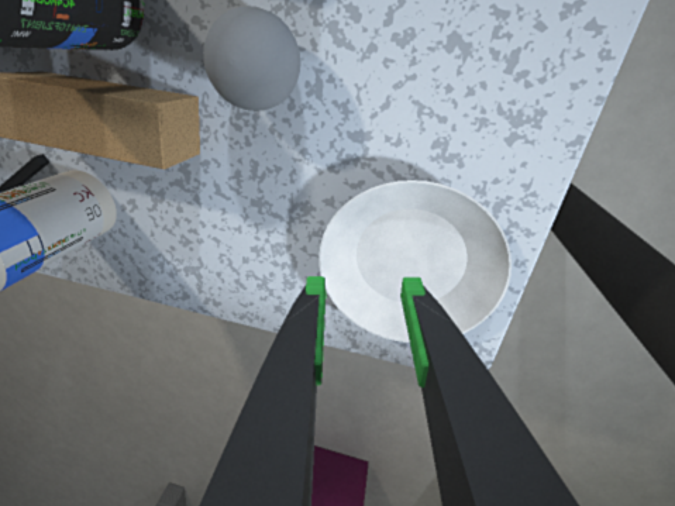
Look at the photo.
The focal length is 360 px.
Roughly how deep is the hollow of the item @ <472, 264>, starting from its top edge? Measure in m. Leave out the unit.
0.016

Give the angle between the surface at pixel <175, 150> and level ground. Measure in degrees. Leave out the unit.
90

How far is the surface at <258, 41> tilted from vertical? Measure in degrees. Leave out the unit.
54

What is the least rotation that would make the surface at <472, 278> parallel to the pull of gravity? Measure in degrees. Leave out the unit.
61

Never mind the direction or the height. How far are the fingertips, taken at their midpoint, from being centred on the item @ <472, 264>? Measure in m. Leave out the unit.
0.057

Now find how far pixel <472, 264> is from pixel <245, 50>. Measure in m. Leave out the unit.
0.206

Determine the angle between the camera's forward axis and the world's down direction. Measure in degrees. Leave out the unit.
31

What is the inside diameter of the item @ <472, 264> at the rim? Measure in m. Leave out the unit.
0.132

